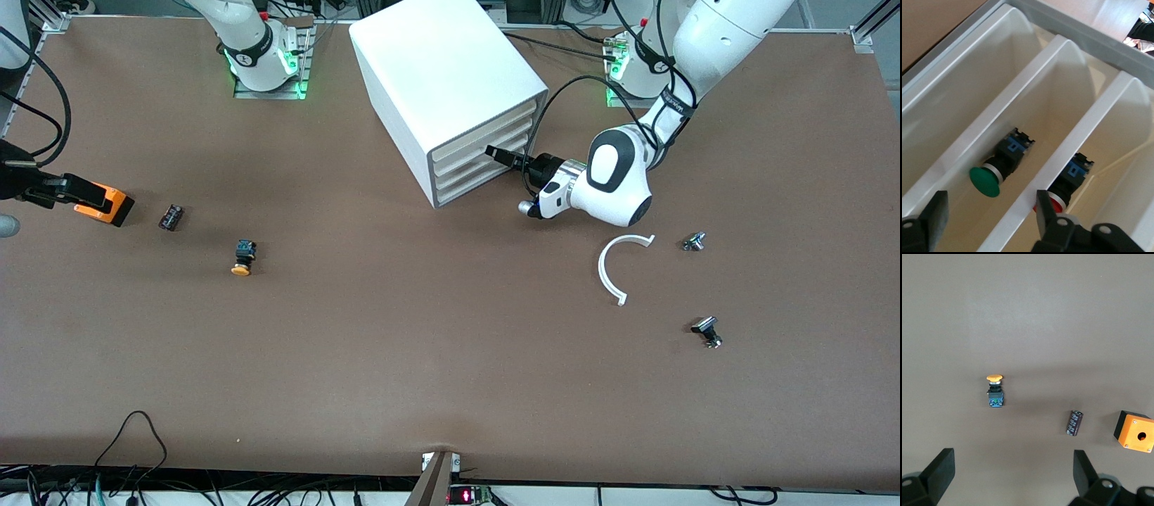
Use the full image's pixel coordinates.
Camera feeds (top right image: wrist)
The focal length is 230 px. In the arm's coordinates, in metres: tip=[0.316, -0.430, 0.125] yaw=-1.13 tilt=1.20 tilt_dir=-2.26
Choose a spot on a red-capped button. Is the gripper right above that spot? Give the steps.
Red-capped button: at (1069, 181)
Where the gripper would land: (909, 119)
Error right in the image ≈ 0.063 m
Error up in the image ≈ -0.046 m
Image right, in the arm's axes = (cos(yaw), sin(yaw)) = (cos(-1.13), sin(-1.13)) = (0.427, -0.904)
Image up, in the arm's axes = (-sin(yaw), cos(yaw)) = (0.904, 0.427)
Move = error right × image right + error up × image up = 0.063 × (0.427, -0.904) + (-0.046) × (0.904, 0.427) = (-0.015, -0.077) m
Target = tip + move = (0.316, -0.430) + (-0.015, -0.077) = (0.301, -0.507) m
Distance to move = √((-0.015)² + (-0.077)²) = 0.078 m
Lined up (within 0.02 m)? 0.078 ≥ 0.02, so no
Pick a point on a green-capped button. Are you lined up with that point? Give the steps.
Green-capped button: at (991, 175)
Where the gripper would land: (909, 119)
Error right in the image ≈ 0.019 m
Error up in the image ≈ -0.054 m
Image right, in the arm's axes = (cos(yaw), sin(yaw)) = (cos(-1.13), sin(-1.13)) = (0.427, -0.904)
Image up, in the arm's axes = (-sin(yaw), cos(yaw)) = (0.904, 0.427)
Move = error right × image right + error up × image up = 0.019 × (0.427, -0.904) + (-0.054) × (0.904, 0.427) = (-0.041, -0.040) m
Target = tip + move = (0.316, -0.430) + (-0.041, -0.040) = (0.275, -0.470) m
Distance to move = √((-0.041)² + (-0.040)²) = 0.057 m
Lined up (within 0.02 m)? 0.057 ≥ 0.02, so no
